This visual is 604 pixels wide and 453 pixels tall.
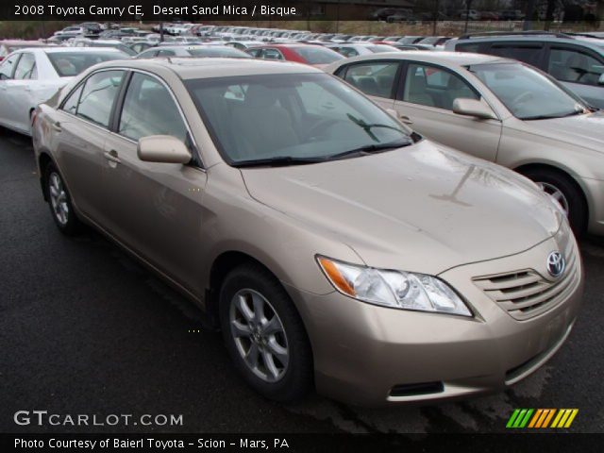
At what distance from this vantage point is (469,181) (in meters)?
2.84

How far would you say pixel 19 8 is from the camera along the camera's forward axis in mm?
34938

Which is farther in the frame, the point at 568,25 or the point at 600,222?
the point at 568,25

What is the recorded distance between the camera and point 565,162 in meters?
4.29

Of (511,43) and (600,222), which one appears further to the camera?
(511,43)

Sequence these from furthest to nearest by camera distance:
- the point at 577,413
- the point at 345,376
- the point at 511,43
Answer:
1. the point at 511,43
2. the point at 577,413
3. the point at 345,376

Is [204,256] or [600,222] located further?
[600,222]

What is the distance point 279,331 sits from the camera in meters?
2.39

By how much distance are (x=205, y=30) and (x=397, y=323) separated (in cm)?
4656

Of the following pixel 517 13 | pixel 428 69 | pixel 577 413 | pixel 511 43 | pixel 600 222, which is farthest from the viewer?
pixel 517 13

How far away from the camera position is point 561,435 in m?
2.37

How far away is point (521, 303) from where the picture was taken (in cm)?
216

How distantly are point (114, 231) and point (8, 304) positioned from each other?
0.83 metres

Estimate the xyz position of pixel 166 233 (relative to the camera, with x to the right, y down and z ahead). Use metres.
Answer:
(-0.78, 0.04, 3.00)

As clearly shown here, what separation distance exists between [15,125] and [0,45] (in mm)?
6522

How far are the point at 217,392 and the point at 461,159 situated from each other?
2024mm

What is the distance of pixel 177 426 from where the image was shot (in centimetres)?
244

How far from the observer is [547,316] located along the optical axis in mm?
2227

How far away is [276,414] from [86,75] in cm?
322

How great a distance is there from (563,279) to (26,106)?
785cm

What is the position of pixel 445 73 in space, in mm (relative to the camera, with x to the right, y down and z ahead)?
(1472, -1569, 5301)

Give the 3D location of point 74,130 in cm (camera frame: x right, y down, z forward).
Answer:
(-178, -75, 404)

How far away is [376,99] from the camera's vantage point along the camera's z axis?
19.2 feet
